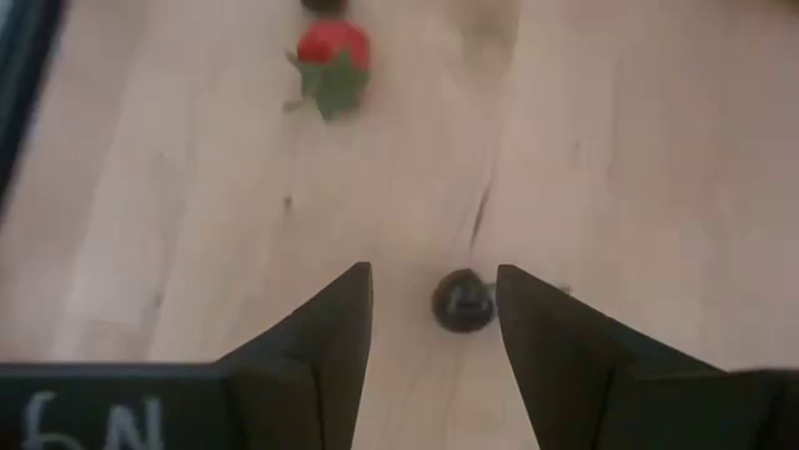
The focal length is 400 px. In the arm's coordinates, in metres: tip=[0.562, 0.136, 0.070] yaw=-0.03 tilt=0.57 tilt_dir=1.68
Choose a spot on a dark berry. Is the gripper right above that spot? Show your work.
Dark berry: at (462, 300)
Spot straight below the gripper: (436, 295)
Error right in the image ~ 0.010 m
Error up in the image ~ -0.002 m
Image right, in the arm's axes = (cos(yaw), sin(yaw)) = (cos(-0.03), sin(-0.03)) = (1.000, -0.030)
Image up, in the arm's axes = (-sin(yaw), cos(yaw)) = (0.030, 1.000)
Move = error right * image right + error up * image up = 0.010 * (1.000, -0.030) + (-0.002) * (0.030, 1.000) = (0.010, -0.002) m
Goal = tip + move = (0.562, 0.136) + (0.010, -0.002) = (0.572, 0.134) m
Length of the move = sqrt(0.010**2 + (-0.002)**2) = 0.010 m
Lined up (within 0.02 m)? 0.010 < 0.02, so yes
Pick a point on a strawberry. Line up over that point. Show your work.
Strawberry: at (333, 51)
Spot straight below the gripper: (436, 295)
Error right in the image ~ -0.043 m
Error up in the image ~ 0.102 m
Image right, in the arm's axes = (cos(yaw), sin(yaw)) = (cos(-0.03), sin(-0.03)) = (1.000, -0.030)
Image up, in the arm's axes = (-sin(yaw), cos(yaw)) = (0.030, 1.000)
Move = error right * image right + error up * image up = -0.043 * (1.000, -0.030) + 0.102 * (0.030, 1.000) = (-0.040, 0.103) m
Goal = tip + move = (0.562, 0.136) + (-0.040, 0.103) = (0.522, 0.239) m
Length of the move = sqrt((-0.040)**2 + 0.103**2) = 0.110 m
Lined up before the move (within 0.02 m)? 0.110 >= 0.02, so no
